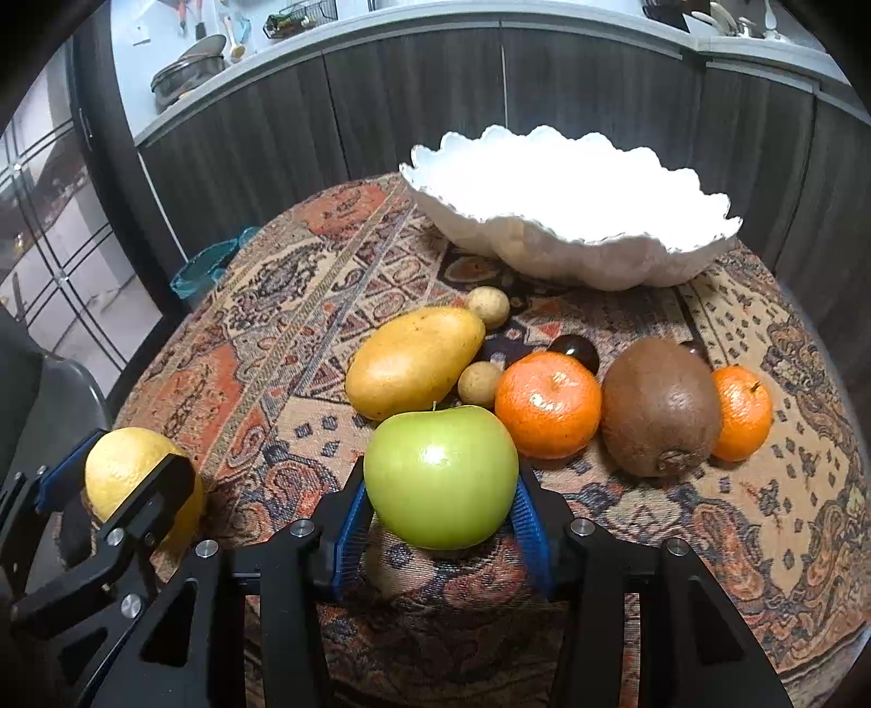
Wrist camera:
Turning the photo upside down by flipping it top to bottom, on which side would the kiwi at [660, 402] appear, right or left?

right

In a camera frame with z pointing forward, is the z-offset from the green apple to the dark fruit at [578, 347] positive or negative?

positive

Would a depth camera at this viewpoint give the green apple a greater depth reading than the mango?

no

Which sits closer to the frame's right border: the green apple or the dark fruit at [578, 347]?

the dark fruit

Is the strip of image to the left of the kiwi wider than the strip to its right?

yes

If a sheet slid horizontally across the camera's lens and covered the dark fruit at [578, 347] before the mango, which side did it come in from, right or left?

right

